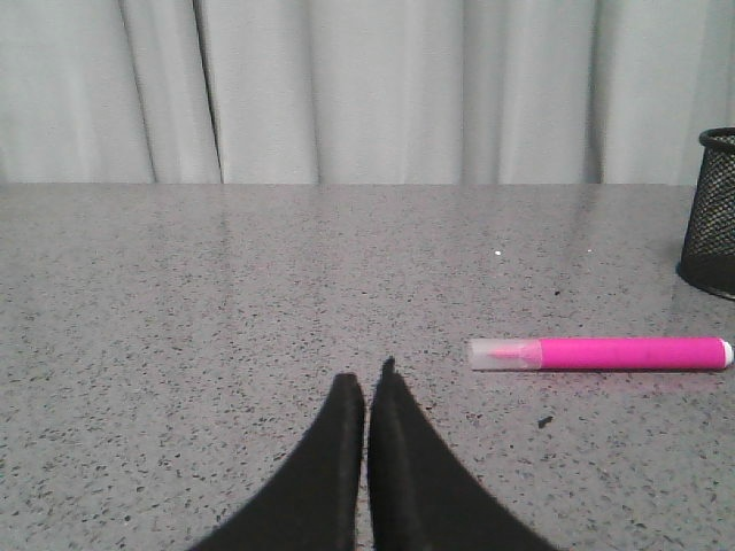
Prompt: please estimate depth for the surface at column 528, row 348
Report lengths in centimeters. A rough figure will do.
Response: 29 cm.

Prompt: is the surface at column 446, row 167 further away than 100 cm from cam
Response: No.

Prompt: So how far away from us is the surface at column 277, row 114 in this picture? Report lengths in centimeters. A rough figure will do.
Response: 58 cm.

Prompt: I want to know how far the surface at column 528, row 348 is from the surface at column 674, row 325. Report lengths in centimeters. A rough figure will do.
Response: 11 cm.

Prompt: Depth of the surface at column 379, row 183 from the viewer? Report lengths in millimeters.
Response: 624 mm.

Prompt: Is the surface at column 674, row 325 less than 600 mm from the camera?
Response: Yes.

